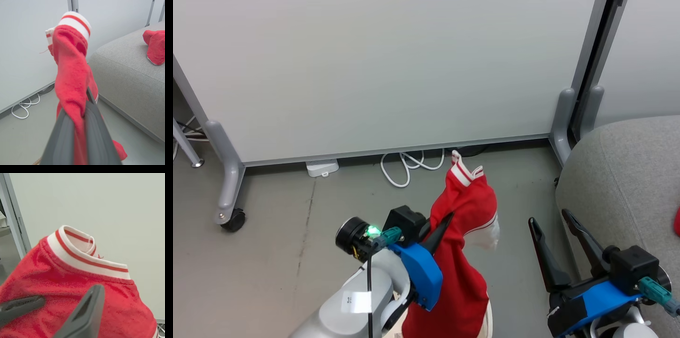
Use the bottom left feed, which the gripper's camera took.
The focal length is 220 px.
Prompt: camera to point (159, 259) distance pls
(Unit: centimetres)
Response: 73.8 centimetres from the camera.

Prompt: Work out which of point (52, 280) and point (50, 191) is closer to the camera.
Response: Point (52, 280) is nearer the lens.

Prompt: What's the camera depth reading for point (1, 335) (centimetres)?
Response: Roughly 18.0 centimetres.

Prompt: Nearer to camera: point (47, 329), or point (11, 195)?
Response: Point (47, 329), it seems.

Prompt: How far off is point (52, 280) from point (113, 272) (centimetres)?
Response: Around 5.1 centimetres, point to point.

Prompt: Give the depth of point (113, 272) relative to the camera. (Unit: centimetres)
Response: I'd say 19.9 centimetres.

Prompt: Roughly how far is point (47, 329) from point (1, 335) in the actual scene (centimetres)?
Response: My estimate is 3.2 centimetres.

